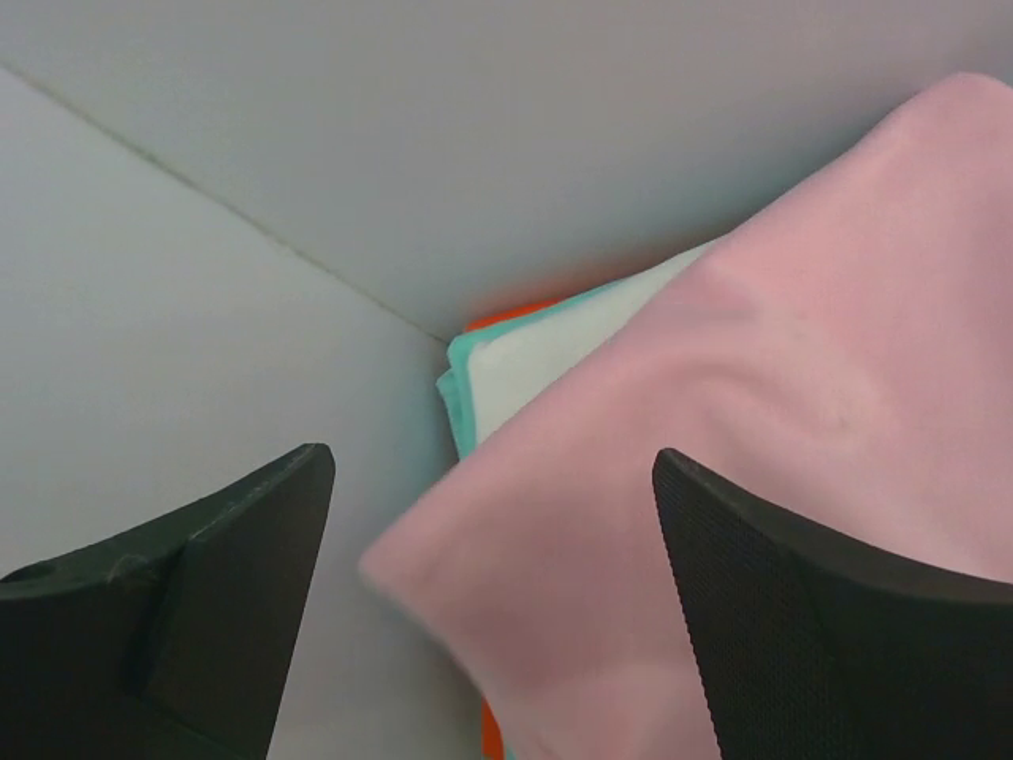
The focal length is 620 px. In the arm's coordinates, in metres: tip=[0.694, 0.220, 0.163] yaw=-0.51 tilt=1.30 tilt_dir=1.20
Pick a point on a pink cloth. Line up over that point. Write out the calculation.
Pink cloth: pixel (825, 360)
Where the gripper would land: (591, 512)
Error right in the picture ≈ 0.079 m
Error up in the picture ≈ 0.044 m
Picture right, in the arm's axes = (cos(yaw), sin(yaw)) = (cos(-0.51), sin(-0.51)) = (0.873, -0.488)
Picture up, in the arm's axes = (-sin(yaw), cos(yaw)) = (0.488, 0.873)
Move = error right × picture right + error up × picture up = 0.079 × (0.873, -0.488) + 0.044 × (0.488, 0.873) = (0.090, 0.000) m
Target = tip + move = (0.694, 0.220) + (0.090, 0.000) = (0.784, 0.220) m
Length of the move = √(0.090² + 0.000²) = 0.090 m
Lined up before moving (within 0.02 m)? 0.090 ≥ 0.02, so no
